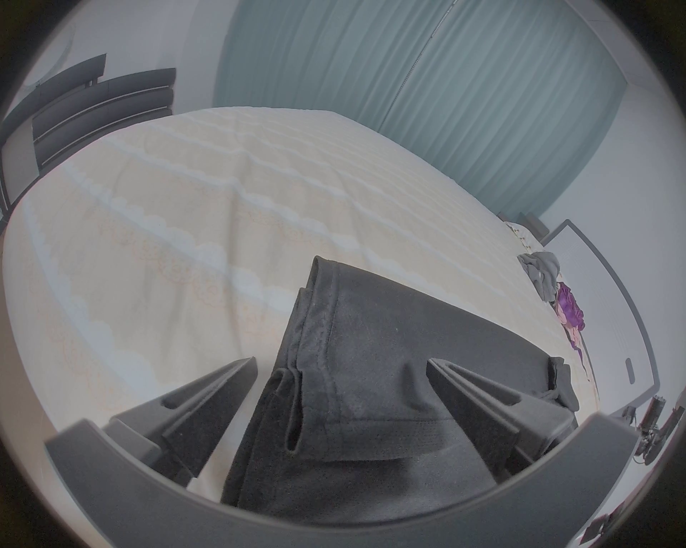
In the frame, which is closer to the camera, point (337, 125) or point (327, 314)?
point (327, 314)

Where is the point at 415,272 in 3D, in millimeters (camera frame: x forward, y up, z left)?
(181, 2, -74)

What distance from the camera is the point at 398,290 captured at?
152 millimetres

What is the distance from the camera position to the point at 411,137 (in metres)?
1.15

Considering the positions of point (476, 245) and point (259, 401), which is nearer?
point (259, 401)

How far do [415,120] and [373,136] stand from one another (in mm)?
715

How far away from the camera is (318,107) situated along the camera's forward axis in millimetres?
1131

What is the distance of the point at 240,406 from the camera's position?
0.07 metres

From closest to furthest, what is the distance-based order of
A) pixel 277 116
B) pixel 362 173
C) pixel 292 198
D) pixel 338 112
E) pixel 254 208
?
pixel 254 208, pixel 292 198, pixel 362 173, pixel 277 116, pixel 338 112

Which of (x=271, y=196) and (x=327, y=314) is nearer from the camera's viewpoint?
(x=327, y=314)

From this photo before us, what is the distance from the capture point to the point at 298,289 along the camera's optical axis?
0.12m

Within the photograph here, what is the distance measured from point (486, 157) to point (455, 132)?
1.071 ft

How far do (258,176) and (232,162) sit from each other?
42 millimetres

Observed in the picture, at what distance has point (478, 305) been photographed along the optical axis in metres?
0.20

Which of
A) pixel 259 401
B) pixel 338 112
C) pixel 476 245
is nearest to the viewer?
pixel 259 401

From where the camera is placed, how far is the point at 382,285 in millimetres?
146

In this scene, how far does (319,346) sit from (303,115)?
2.490 ft

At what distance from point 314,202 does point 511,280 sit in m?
0.45

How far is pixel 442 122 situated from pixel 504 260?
49.86 inches

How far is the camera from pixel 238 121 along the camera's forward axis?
27.1 cm

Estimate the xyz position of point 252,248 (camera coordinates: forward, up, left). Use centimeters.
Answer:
(12.0, 1.8, 6.3)

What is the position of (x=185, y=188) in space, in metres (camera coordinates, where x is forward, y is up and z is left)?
(0.125, 0.076, 0.139)

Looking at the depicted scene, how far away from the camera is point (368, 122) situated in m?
1.14
